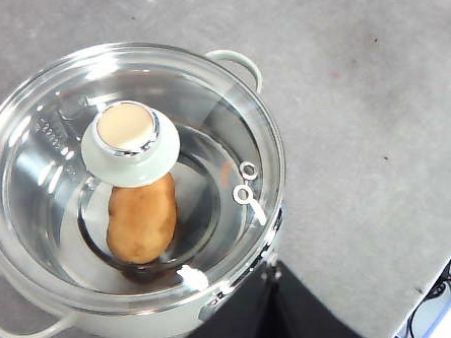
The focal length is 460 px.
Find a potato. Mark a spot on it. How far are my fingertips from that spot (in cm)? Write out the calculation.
Where the fingertips would meet: at (271, 276), depth ≈ 13.3 cm
Potato: at (140, 212), depth ≈ 38.8 cm
Forward = object depth - fingertip depth = 38.8 - 13.3 = 25.5 cm
Right of the fingertips ≈ -11.0 cm
Down from the fingertips ≈ -0.2 cm
Straight-line distance = √(forward² + right² + down²) = √(25.5² + (-11.0)² + (-0.2)²) = 27.8 cm
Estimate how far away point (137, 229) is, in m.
0.39
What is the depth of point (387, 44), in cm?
64.8
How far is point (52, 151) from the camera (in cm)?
42.2
